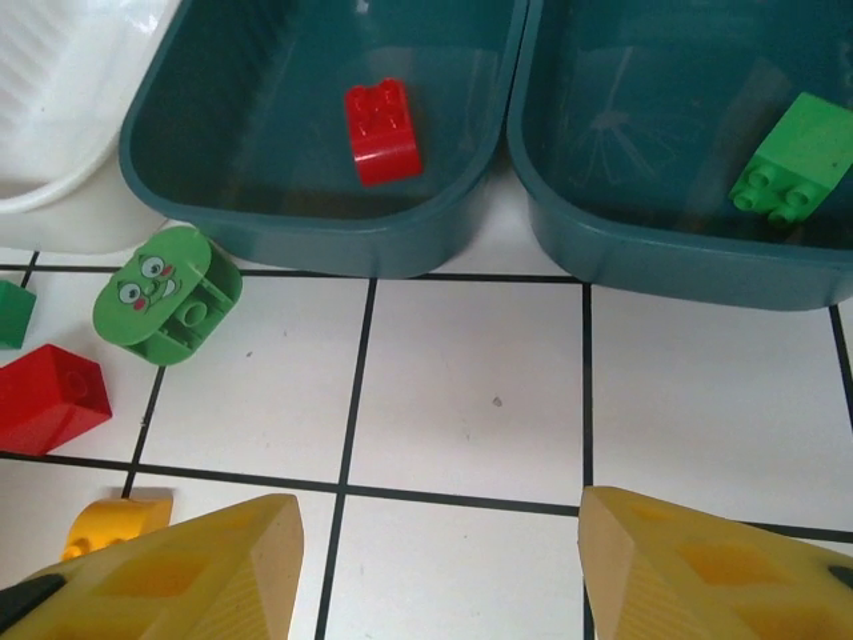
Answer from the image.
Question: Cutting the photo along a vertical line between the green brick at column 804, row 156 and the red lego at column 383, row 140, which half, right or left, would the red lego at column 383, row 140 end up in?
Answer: left

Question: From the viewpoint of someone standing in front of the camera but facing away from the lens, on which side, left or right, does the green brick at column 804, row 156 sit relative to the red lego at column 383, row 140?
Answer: right

